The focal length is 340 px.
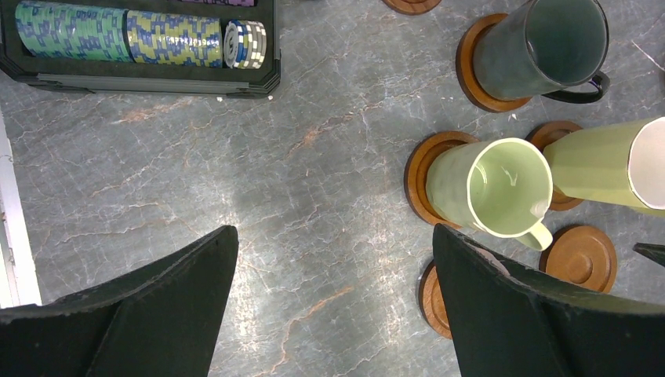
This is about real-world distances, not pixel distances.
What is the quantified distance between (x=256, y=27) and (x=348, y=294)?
276 mm

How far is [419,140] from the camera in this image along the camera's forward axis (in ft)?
1.243

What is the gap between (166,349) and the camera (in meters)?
0.087

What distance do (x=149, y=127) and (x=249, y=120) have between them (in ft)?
0.306

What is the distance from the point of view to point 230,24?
0.923 ft

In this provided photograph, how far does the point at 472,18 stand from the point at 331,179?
247 mm

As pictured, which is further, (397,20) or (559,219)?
(559,219)

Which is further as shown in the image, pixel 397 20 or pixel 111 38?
pixel 397 20

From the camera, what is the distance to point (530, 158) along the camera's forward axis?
306 millimetres

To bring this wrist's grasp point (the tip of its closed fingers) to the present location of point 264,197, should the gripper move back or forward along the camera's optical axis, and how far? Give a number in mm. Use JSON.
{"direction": "forward", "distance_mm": 197}

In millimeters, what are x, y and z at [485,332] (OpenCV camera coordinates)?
(43, 41, 97)

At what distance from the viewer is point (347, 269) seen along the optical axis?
0.369 m

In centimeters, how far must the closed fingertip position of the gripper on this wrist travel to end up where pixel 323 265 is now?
22.3

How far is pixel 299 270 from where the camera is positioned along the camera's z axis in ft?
1.173

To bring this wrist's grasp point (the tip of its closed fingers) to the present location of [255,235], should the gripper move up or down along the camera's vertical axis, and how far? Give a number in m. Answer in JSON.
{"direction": "down", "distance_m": 0.028}

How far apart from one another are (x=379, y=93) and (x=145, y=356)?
33.4cm

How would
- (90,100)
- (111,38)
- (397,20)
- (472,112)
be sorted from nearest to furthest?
(111,38), (90,100), (397,20), (472,112)

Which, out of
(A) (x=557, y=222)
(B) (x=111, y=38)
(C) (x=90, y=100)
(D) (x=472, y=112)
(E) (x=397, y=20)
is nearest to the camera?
(B) (x=111, y=38)

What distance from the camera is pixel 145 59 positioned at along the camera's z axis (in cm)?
26.7

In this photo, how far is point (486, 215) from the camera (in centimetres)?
35.2

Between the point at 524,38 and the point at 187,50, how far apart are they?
0.285m

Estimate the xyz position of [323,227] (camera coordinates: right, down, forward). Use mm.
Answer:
(-15, 40, 361)

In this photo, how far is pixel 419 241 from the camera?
385 mm

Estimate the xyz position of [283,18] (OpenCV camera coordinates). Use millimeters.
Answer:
(-55, -173, 341)

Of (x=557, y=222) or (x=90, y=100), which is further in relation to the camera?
(x=557, y=222)

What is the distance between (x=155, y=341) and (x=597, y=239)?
508mm

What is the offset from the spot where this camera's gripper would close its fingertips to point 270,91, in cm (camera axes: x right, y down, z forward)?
(-6.1, -10.9, 16.3)
